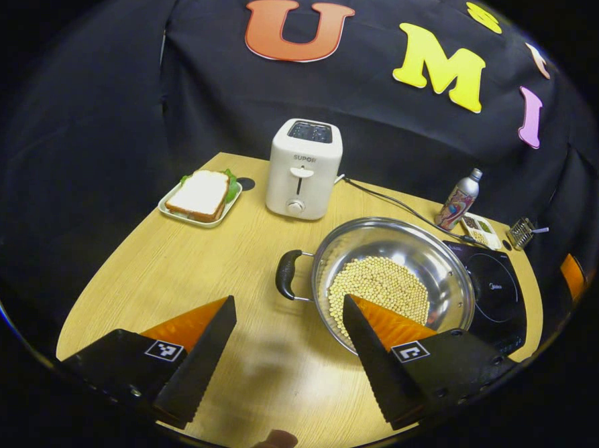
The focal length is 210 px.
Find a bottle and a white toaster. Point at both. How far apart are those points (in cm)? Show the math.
Bottle: at (465, 191), depth ~ 38.3 cm
White toaster: at (307, 140), depth ~ 36.6 cm
Difference across the image ~ 38.6 cm
Depth difference = 38.3 - 36.6 = 1.7 cm
Straight-line distance = sqrt(difference across the image**2 + depth difference**2) = sqrt(38.6**2 + 1.7**2) = 38.6 cm
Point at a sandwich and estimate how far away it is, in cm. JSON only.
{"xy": [197, 201], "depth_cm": 36.2}
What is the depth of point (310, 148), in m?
0.338
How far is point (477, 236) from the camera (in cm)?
42.6
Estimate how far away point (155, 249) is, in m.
0.299
